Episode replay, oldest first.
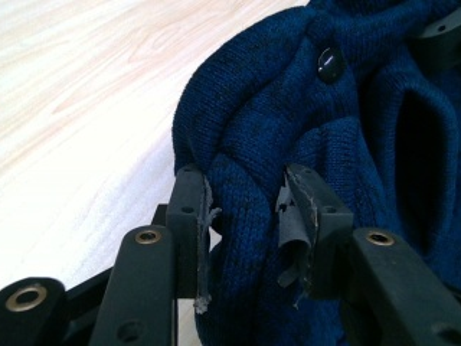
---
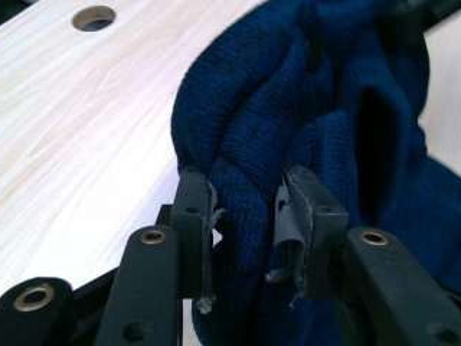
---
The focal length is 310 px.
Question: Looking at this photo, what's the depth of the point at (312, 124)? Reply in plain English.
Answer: I'd say 10.4 cm.

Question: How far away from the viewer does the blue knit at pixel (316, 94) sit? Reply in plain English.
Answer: I'd estimate 12.4 cm.

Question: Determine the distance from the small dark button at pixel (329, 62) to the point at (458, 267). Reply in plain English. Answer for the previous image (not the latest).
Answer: Straight line: 16.9 cm.

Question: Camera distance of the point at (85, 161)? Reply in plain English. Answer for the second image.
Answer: The camera is 25.3 cm from the point at (85, 161).

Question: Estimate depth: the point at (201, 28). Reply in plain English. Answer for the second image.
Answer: Approximately 34.6 cm.

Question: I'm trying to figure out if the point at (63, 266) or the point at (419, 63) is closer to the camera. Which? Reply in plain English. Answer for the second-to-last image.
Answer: Pretty sure it's the point at (419, 63).

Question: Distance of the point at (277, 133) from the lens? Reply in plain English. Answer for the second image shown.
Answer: Somewhere near 9.5 cm.

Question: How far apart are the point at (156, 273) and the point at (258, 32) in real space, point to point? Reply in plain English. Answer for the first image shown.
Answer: About 7.3 cm.

